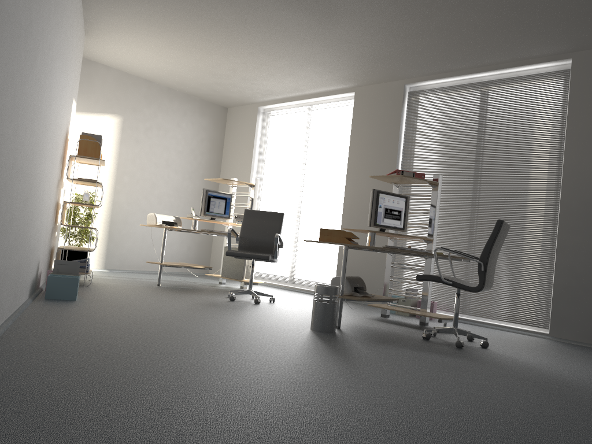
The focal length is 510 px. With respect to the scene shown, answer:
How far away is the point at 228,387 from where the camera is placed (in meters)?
2.30

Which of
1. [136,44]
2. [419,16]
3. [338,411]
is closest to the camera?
[338,411]

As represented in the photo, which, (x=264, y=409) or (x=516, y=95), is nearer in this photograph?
(x=264, y=409)

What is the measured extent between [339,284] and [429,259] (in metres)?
1.26

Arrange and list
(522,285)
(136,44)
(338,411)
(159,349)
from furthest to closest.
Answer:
1. (136,44)
2. (522,285)
3. (159,349)
4. (338,411)

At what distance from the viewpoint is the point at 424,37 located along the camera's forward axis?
5387 mm

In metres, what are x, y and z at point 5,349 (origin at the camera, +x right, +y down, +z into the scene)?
(-1.45, 0.63, 2.55)

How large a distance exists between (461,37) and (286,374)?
4.17 meters

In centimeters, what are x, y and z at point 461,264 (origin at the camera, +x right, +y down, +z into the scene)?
(194, 50, 601)

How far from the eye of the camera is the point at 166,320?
12.8 ft

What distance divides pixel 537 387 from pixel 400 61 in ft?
14.0

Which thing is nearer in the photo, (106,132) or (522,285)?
(522,285)

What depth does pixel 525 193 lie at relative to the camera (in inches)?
221

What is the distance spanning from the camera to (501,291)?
18.6 ft

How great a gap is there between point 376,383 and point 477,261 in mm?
1792

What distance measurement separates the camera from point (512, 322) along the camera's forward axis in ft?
18.2

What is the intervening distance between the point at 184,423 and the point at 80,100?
6489 mm

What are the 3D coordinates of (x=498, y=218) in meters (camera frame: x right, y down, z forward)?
(2.28, -0.04, 5.77)

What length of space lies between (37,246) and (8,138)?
1.92 metres

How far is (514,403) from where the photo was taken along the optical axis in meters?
2.55

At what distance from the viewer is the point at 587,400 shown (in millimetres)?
2790

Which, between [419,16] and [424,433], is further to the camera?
[419,16]

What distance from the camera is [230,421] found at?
6.17ft
